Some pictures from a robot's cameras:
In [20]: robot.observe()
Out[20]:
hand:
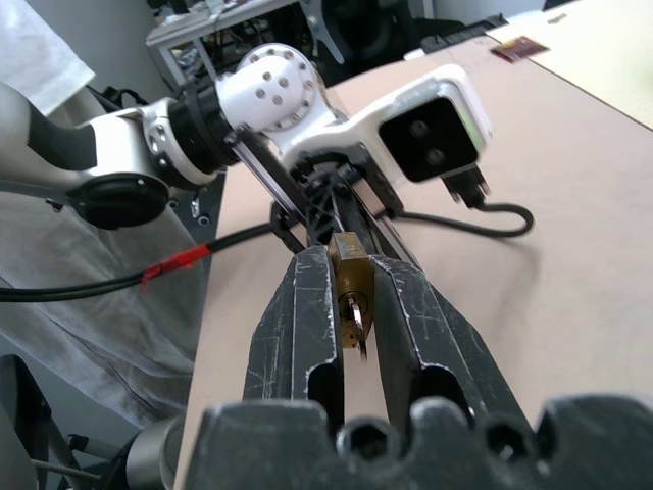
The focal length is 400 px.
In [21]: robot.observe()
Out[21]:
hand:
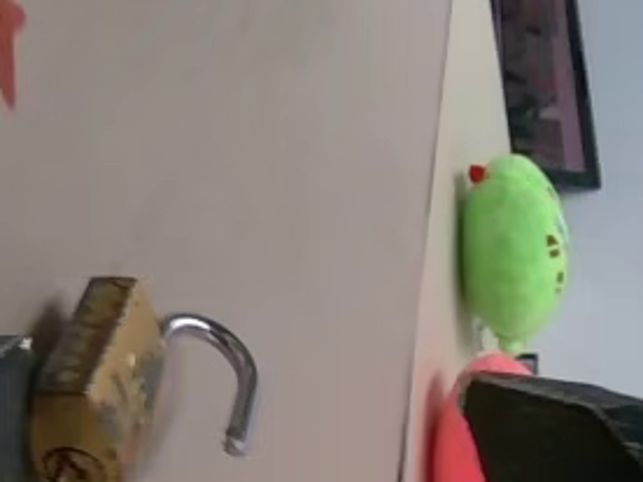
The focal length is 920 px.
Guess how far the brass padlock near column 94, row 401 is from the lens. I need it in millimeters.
About 101 millimeters.
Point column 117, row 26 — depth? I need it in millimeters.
About 133 millimeters.
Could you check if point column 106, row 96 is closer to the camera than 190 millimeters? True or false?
True.
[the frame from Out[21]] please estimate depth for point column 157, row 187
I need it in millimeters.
About 141 millimeters.
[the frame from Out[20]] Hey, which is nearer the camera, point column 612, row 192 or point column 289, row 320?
Point column 289, row 320.
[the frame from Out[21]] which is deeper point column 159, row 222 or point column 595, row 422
Point column 159, row 222.
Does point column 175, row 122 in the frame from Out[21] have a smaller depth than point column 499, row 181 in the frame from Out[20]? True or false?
True.
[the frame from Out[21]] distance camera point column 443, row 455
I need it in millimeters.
About 339 millimeters.
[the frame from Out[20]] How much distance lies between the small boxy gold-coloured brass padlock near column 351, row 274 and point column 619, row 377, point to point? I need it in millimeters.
About 185 millimeters.
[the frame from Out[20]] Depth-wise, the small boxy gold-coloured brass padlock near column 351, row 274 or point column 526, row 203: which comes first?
The small boxy gold-coloured brass padlock near column 351, row 274.
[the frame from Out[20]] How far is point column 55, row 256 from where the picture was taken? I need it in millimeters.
About 569 millimeters.
